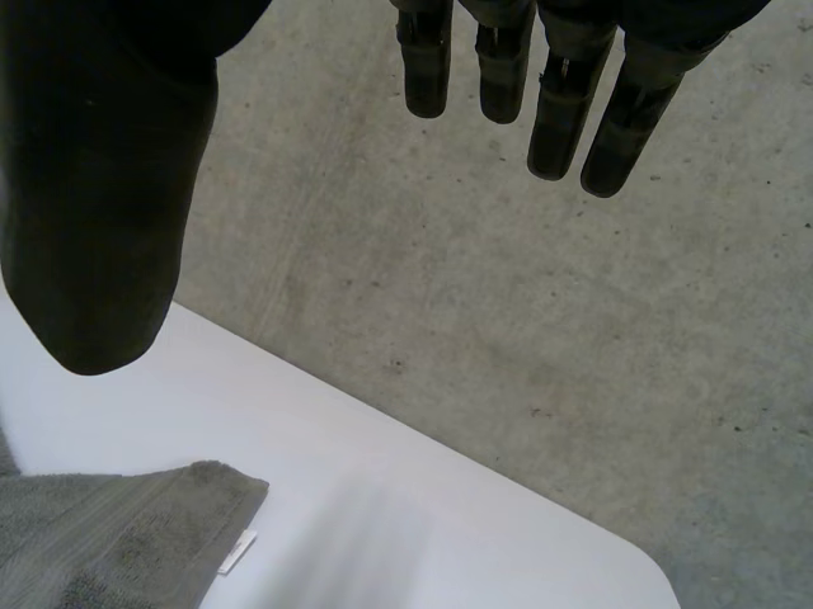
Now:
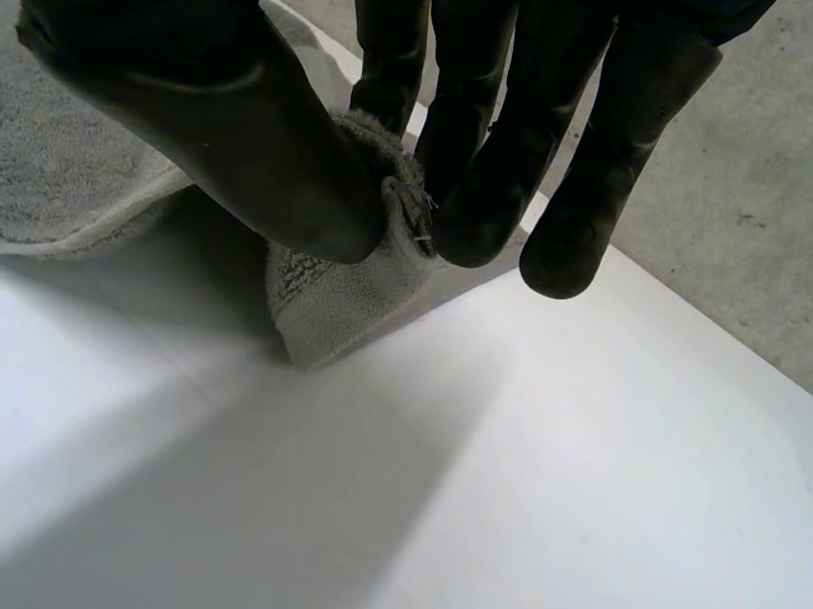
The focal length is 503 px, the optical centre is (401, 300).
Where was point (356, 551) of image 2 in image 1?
out of view
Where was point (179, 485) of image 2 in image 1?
out of view
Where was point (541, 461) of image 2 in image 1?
out of view
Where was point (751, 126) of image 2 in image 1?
[520, 346]
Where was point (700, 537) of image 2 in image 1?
out of view
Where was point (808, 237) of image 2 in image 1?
[581, 420]
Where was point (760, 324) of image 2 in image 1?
[570, 488]
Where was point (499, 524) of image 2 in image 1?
out of view
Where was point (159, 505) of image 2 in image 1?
out of view
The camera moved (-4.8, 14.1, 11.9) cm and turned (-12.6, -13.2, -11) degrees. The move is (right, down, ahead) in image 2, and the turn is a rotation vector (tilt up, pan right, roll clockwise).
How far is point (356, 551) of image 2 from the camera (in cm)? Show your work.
In image 1: out of view, so can't triangulate
Depth by eye: about 14.9 cm
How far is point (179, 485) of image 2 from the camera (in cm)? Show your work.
In image 1: out of view, so can't triangulate
Depth by eye: about 13.7 cm
